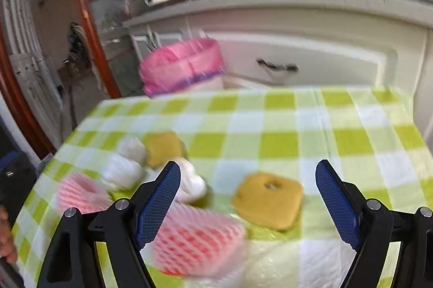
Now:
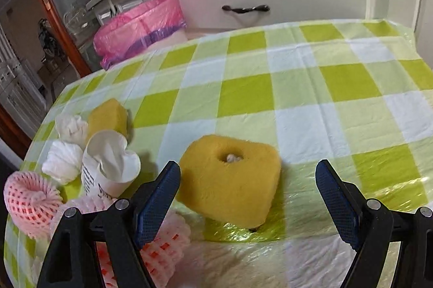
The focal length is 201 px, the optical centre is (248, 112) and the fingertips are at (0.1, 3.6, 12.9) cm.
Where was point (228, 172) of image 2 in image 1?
[270, 195]
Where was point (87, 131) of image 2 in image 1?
[146, 152]
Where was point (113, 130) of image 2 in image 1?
[179, 158]
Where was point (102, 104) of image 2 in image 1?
[161, 134]
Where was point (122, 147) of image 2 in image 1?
[191, 171]
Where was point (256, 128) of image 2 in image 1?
[287, 170]
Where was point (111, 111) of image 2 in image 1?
[172, 142]
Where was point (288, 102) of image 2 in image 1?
[309, 153]
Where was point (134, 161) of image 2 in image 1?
[201, 184]
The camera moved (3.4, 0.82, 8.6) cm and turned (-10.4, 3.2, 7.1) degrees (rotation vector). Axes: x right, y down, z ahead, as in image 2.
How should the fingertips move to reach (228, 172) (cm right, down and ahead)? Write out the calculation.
Same point in image 1: (270, 195)
Lens distortion: too large to triangulate
Depth ≈ 11.6 cm
Right of the camera = (x - centre x) · depth / focal length = (228 - 248) · 11.6 / 201 = -1.2 cm
Down from the camera = (y - centre y) · depth / focal length = (172 - 112) · 11.6 / 201 = 3.5 cm
From the fingertips = (right, down, depth) - fingertips = (-1.2, 3.5, 11.6) - (0.1, 3.6, 12.9) = (-1.3, -0.1, -1.3) cm
Would closing now pinch that exact spot? yes
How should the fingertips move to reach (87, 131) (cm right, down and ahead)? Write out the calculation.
Same point in image 1: (146, 152)
Lens distortion: too large to triangulate
Depth ≈ 18.2 cm
Right of the camera ≈ -19.1 cm
Down from the camera ≈ 2.2 cm
From the fingertips = (right, down, depth) - fingertips = (-19.1, 2.2, 18.2) - (0.1, 3.6, 12.9) = (-19.2, -1.4, 5.3) cm
Would closing now pinch that exact spot? no
